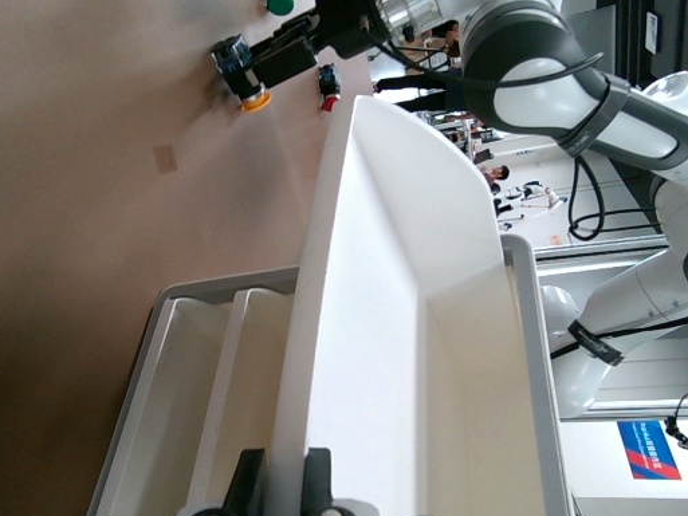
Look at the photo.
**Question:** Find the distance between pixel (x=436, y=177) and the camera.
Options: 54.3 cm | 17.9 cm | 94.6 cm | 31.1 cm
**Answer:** 31.1 cm

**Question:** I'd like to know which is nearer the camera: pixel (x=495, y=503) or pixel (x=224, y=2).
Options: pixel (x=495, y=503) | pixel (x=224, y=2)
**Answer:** pixel (x=495, y=503)

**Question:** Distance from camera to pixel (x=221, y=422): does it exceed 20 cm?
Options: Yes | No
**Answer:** Yes

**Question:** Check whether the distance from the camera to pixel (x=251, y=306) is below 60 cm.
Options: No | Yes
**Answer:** Yes

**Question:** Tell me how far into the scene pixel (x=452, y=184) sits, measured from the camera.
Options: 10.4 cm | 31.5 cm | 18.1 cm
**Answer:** 31.5 cm

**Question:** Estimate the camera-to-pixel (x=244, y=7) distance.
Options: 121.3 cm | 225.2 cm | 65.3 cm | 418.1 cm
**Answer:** 65.3 cm

